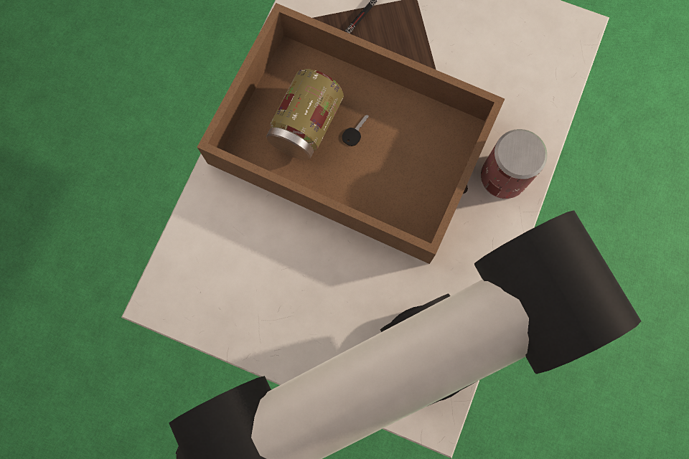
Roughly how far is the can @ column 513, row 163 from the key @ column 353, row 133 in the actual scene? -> 10.2 in.
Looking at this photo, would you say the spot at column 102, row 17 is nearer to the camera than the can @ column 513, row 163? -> No.
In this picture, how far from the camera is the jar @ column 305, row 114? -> 38.6 in.
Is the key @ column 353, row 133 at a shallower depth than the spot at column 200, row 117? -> Yes.
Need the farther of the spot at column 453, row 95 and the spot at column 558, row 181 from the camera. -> The spot at column 558, row 181.
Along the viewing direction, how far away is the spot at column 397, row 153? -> 41.3 in.
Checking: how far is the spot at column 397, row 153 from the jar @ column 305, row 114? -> 6.5 in.
